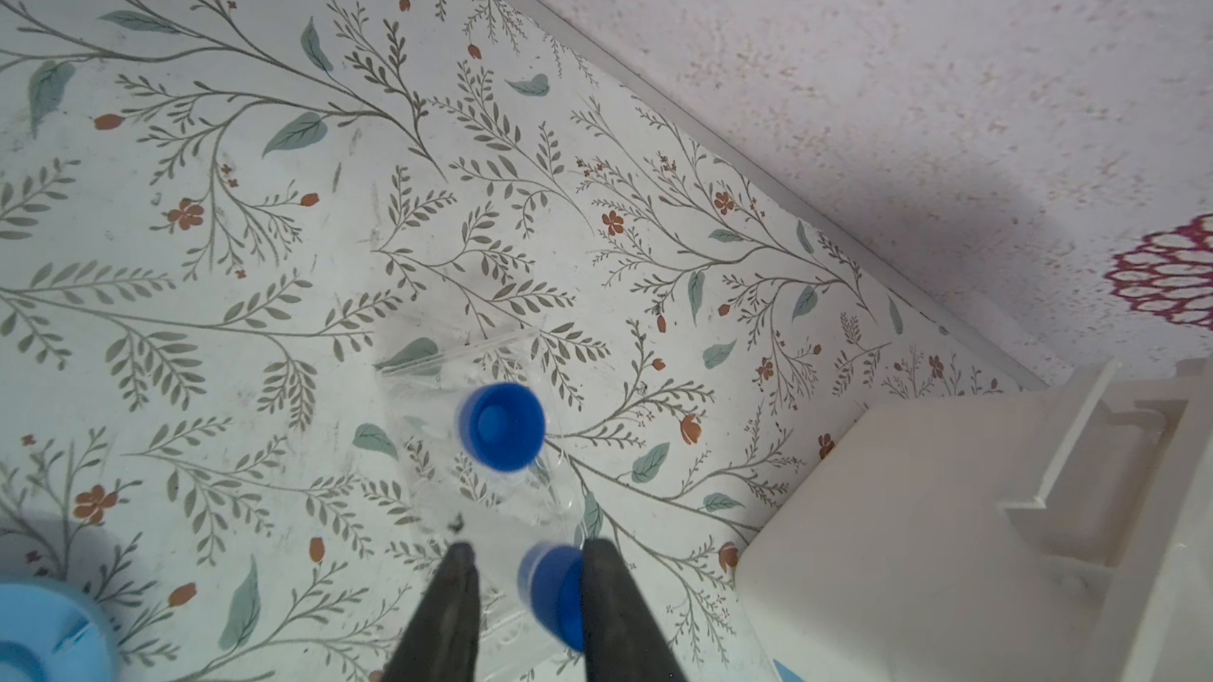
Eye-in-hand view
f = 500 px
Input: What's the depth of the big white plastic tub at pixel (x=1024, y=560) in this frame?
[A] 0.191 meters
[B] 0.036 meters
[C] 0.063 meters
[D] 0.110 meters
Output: A
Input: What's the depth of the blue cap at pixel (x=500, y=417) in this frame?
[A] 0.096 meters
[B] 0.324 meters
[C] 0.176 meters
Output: A
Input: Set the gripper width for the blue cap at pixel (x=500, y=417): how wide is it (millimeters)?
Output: 17 millimeters
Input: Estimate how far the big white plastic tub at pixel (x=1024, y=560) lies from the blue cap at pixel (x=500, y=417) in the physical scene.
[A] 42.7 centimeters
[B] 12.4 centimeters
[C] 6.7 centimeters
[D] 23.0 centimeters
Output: D
